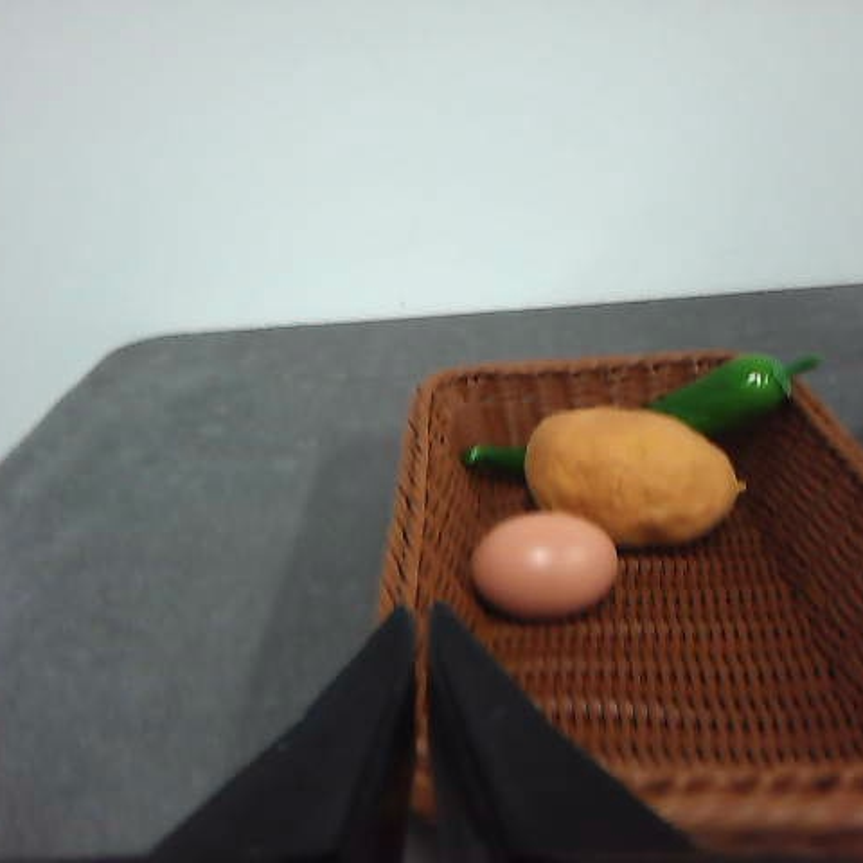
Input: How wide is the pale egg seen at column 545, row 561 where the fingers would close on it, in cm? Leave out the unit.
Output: 5.9
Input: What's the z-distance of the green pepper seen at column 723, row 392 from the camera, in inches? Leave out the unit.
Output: 15.6
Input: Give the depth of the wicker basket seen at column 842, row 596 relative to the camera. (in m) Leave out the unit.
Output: 0.314
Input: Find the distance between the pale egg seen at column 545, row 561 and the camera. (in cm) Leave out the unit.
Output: 32.1
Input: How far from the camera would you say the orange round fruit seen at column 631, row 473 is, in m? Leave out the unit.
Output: 0.347
